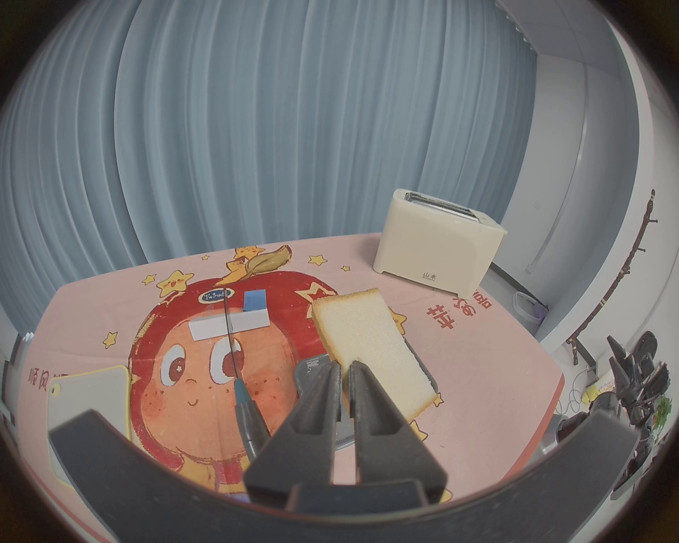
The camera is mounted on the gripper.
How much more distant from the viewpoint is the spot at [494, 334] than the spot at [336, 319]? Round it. 18cm
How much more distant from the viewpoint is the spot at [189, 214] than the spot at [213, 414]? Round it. 57cm
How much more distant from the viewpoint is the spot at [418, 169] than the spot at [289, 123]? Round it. 39cm
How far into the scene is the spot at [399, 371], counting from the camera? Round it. 9cm
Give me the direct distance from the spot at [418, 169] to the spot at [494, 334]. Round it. 111cm
